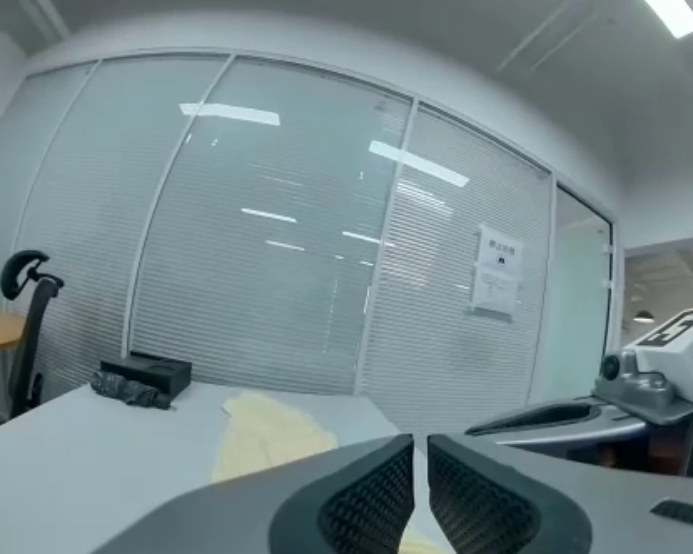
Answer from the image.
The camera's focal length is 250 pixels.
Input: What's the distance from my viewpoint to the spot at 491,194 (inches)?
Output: 50.6 in
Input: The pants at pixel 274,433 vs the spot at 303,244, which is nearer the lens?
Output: the pants at pixel 274,433
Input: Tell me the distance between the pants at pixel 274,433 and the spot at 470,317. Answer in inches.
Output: 40.7 in
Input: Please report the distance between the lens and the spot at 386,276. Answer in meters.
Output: 1.157 m
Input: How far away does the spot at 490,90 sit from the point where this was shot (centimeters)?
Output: 142.6 cm
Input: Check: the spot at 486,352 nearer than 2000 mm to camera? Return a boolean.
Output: true
